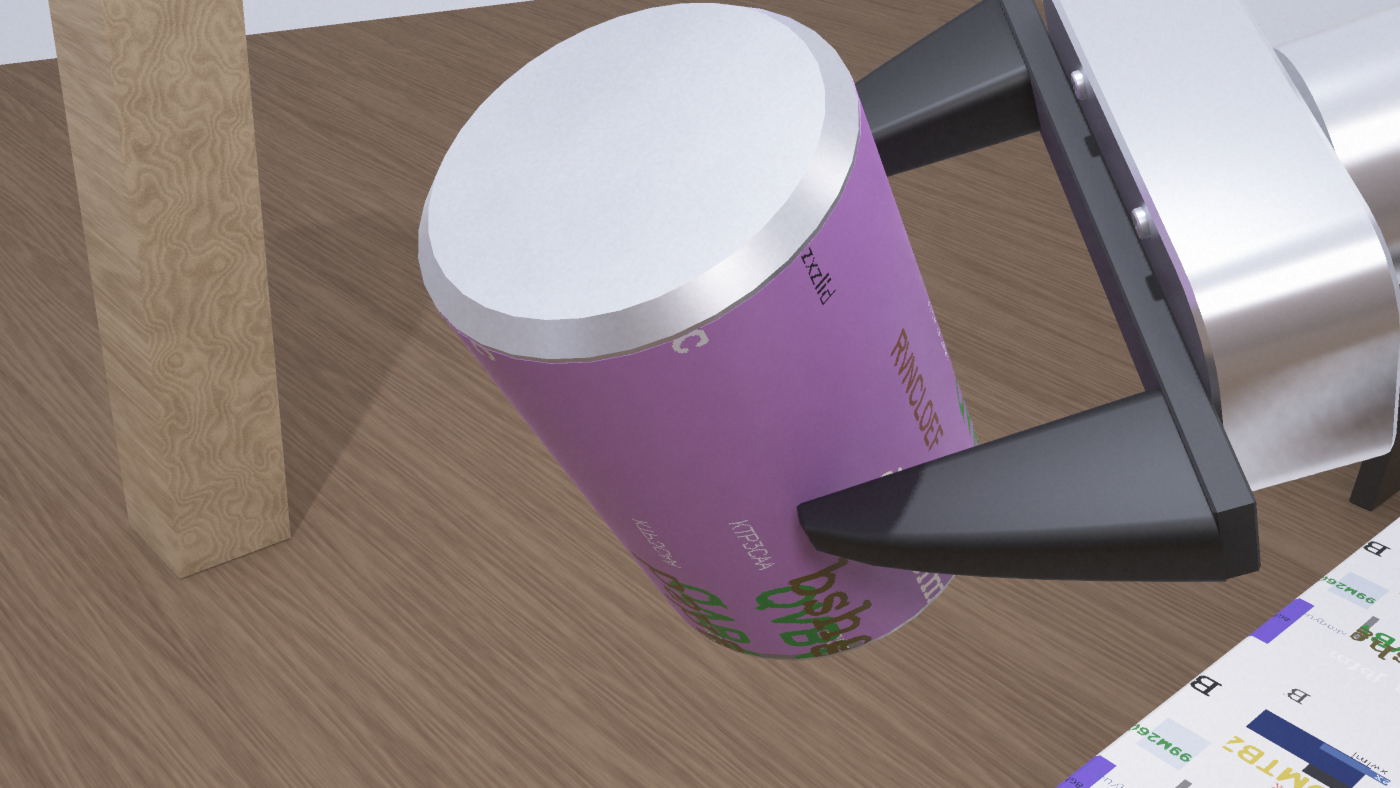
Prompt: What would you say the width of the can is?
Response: 2.7 in.

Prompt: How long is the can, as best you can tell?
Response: 4.9 in.

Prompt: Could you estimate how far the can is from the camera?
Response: 7.5 in.

